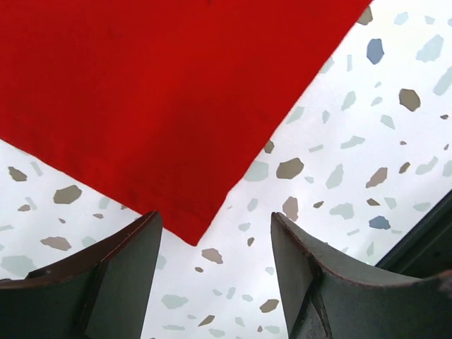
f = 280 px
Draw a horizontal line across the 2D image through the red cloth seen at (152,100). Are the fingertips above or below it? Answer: below
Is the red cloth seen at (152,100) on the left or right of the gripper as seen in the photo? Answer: left
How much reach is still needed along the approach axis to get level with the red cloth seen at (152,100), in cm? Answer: 7.2
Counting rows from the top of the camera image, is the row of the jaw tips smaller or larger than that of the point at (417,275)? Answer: smaller
